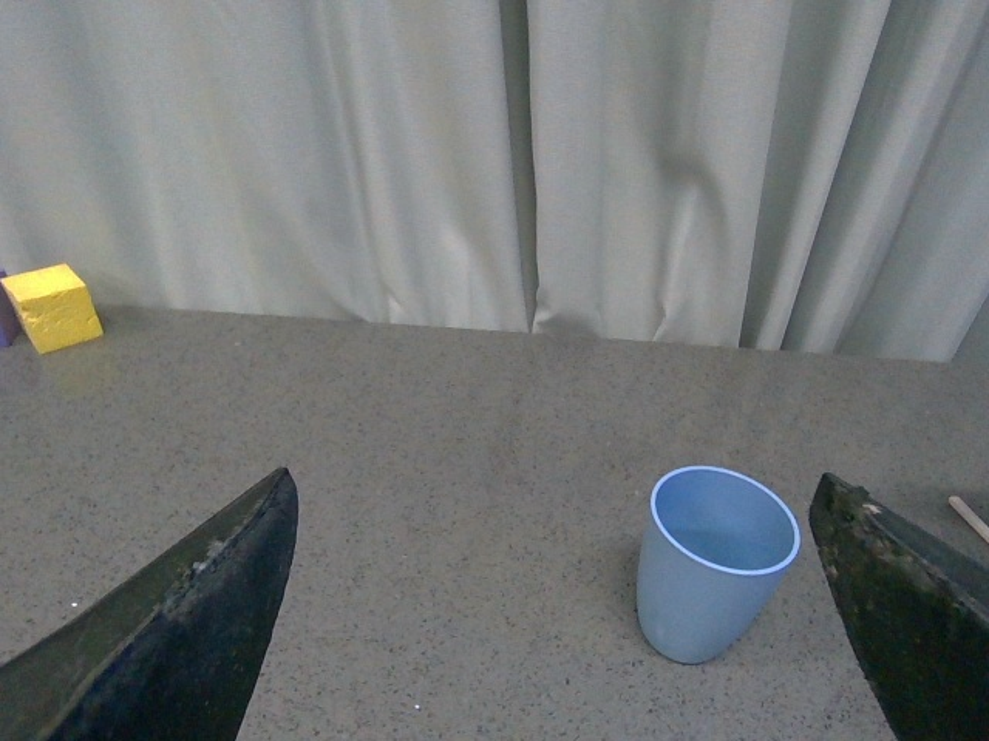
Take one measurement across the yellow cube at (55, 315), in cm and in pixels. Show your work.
True size ≈ 8.6 cm
Edges: (37, 268), (68, 346)
Size in the image = √((68 − 37)² + (346 − 268)²) = 84 px
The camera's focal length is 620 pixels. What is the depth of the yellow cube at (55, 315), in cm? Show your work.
Distance from the camera = focal length × true size ÷ size in the image = 620 × 8.6 ÷ 84 = 63.5 cm
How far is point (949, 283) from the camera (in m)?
0.669
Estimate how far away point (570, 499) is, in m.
0.479
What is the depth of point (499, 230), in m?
0.628
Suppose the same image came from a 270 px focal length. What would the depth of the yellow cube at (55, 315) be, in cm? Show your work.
Distance from the camera = focal length × true size ÷ size in the image = 270 × 8.6 ÷ 84 = 27.6 cm
